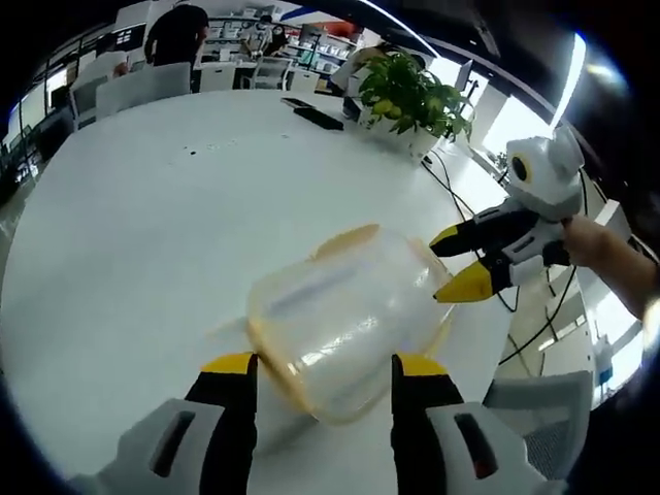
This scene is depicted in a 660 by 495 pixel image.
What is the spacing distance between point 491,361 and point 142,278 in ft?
1.52

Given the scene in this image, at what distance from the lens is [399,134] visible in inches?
21.42

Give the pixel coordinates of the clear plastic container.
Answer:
(344,315)

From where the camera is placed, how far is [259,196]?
0.28 meters

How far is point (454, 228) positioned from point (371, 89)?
1.900 ft

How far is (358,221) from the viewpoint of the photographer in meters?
0.32

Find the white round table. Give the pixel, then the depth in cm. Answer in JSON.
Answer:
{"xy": [155, 227], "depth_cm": 20.0}

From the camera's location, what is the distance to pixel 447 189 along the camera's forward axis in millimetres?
560

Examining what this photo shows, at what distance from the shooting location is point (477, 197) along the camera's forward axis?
666mm

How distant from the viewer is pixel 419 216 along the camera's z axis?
392 mm

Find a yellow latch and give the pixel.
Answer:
(344, 240)

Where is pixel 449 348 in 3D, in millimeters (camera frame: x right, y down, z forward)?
(155, 118, 227)

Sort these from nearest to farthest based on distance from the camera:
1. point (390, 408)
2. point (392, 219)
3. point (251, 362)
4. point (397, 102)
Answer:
point (251, 362)
point (390, 408)
point (392, 219)
point (397, 102)

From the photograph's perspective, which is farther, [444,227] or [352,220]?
[444,227]

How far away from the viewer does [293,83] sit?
7.672 feet

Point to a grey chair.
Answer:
(541, 387)

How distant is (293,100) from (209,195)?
638 mm

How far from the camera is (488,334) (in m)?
0.26

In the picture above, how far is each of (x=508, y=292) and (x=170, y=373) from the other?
585 mm

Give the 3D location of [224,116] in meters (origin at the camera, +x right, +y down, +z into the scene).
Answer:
(-0.268, -0.363, 0.438)

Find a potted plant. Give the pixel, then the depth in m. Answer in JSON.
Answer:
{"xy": [406, 93], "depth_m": 0.449}

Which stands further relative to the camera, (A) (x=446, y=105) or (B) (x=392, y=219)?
(A) (x=446, y=105)
